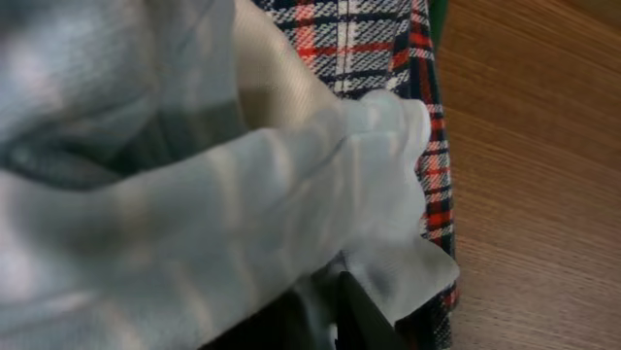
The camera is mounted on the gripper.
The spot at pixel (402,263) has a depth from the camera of 10 centimetres.
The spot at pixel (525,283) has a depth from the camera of 19 centimetres.
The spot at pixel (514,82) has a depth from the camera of 20 centimetres.
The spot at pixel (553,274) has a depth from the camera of 19 centimetres.
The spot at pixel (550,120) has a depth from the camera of 20 centimetres.
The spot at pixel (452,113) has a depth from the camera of 19 centimetres.
